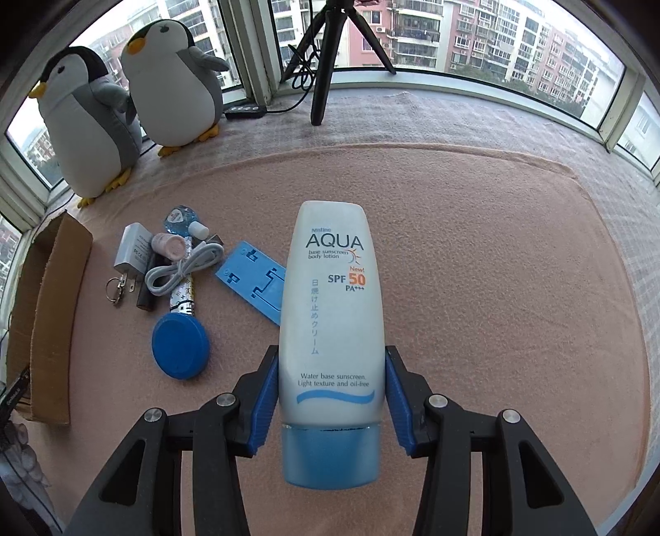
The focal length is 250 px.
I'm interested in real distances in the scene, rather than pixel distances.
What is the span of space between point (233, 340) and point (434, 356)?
143 millimetres

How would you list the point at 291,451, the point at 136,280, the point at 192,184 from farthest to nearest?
the point at 192,184
the point at 136,280
the point at 291,451

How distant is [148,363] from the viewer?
0.551ft

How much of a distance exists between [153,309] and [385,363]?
0.200 metres

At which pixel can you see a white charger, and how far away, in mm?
[132, 254], 178 mm

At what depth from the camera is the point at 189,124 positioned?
0.252 meters

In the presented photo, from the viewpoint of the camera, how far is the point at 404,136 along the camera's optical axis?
0.257 metres

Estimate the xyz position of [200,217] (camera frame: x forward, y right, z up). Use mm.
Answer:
(223, -129, 68)

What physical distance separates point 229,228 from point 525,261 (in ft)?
0.888

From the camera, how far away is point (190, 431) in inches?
2.48

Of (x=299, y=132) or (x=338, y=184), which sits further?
(x=299, y=132)

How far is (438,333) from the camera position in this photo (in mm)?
165

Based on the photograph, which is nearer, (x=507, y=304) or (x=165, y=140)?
(x=507, y=304)

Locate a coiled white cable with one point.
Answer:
[182, 270]

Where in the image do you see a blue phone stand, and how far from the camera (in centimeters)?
[254, 280], 18.4 centimeters

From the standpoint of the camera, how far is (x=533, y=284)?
172 mm

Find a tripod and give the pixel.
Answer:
[326,62]

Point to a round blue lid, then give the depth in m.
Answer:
[180, 349], 0.155 m

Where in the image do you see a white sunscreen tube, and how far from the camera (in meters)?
(330, 313), 0.107 meters

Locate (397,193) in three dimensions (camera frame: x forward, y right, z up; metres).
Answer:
(0.216, 0.061, 0.085)

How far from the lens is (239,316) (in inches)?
7.10

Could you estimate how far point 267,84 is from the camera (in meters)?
0.289

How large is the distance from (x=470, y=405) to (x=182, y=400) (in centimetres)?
20.9
